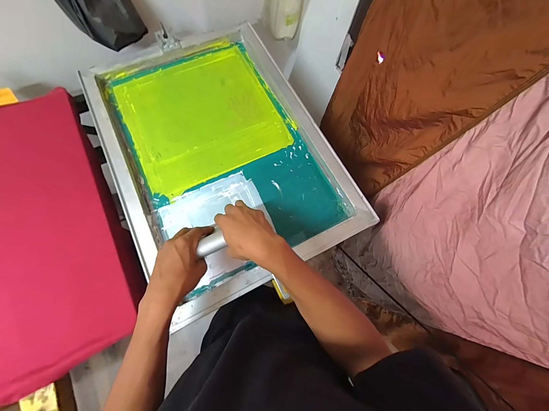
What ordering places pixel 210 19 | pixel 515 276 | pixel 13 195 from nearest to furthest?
pixel 515 276
pixel 13 195
pixel 210 19

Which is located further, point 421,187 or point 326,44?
point 326,44

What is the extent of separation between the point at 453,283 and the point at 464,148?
0.271 meters

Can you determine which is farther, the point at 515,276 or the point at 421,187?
the point at 421,187

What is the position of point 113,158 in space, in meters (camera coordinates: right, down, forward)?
(-0.356, -0.104, 0.519)

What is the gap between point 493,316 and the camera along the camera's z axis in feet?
1.389

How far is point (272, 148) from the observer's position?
57.2 centimetres

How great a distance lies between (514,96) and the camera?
32.6cm

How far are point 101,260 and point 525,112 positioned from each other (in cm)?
77.7

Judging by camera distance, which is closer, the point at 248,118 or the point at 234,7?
the point at 248,118

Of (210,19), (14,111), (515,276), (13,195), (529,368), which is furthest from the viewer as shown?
(210,19)

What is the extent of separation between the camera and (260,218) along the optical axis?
37.5 centimetres

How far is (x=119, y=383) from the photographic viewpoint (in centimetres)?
29.1

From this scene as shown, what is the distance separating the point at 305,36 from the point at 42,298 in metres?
1.069

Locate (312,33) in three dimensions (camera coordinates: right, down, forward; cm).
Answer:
(13.2, -59.9, 81.8)

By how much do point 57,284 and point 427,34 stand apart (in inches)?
33.11

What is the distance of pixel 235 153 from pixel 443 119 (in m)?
0.432

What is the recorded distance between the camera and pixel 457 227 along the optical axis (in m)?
0.446

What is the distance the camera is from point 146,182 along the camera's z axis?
0.524 meters

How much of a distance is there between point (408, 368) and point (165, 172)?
1.797ft

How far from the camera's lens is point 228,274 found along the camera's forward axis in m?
0.473

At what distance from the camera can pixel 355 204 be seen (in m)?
0.507

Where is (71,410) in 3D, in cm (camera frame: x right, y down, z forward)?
(-37.3, 37.8, 43.1)
